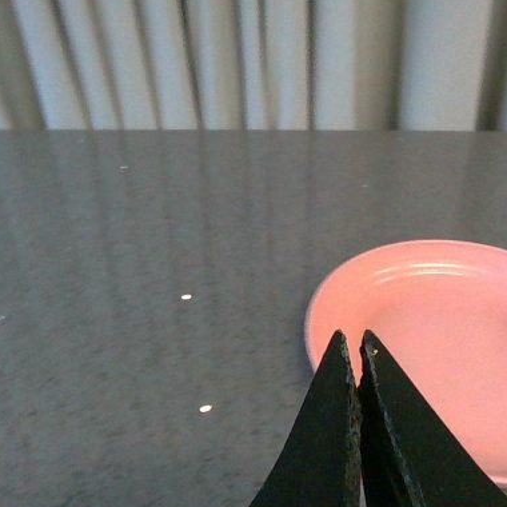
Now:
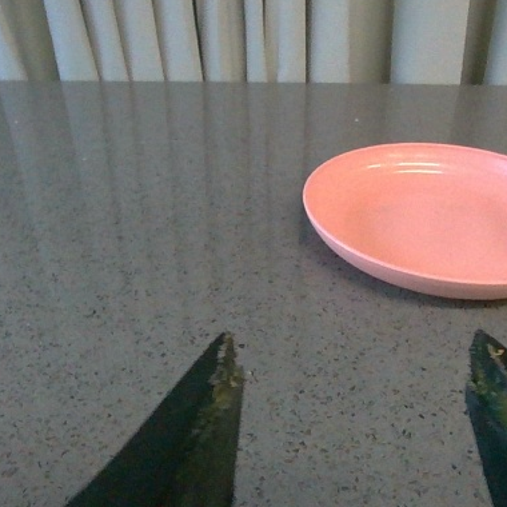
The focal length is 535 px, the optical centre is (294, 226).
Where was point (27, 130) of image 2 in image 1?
[9, 202]
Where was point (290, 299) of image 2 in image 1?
hidden
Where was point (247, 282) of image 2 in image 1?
[244, 448]
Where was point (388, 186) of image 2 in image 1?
[401, 295]
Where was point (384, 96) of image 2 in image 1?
[393, 150]
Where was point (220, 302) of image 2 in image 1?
[214, 481]
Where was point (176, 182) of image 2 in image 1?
[167, 284]
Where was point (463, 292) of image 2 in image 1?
hidden
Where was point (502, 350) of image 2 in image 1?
on the gripper
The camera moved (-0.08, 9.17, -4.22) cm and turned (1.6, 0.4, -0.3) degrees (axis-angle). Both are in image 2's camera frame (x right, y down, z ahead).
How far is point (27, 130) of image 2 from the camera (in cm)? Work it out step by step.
Match in image 1: (9, 202)
Lens distortion: small
With the camera's turn undone = (9, 202) rotated by (-1.6, -0.4, 0.3) degrees = (5, 215)
Disparity in y = 215 - 130 = 85 px
Pixels from centre = 215 - 226 = -11 px
Depth = (focal length · move down - pixels from centre · move ahead) / disparity = (535 · 9.17 - (-11) · (-4.22)) / 85 = (4905.95 - 46.42) / 85 = 4859.53 / 85 = 57.2 cm
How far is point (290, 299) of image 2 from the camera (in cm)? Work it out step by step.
Match in image 1: hidden, so can't triangulate
Depth ≈ 30.6 cm
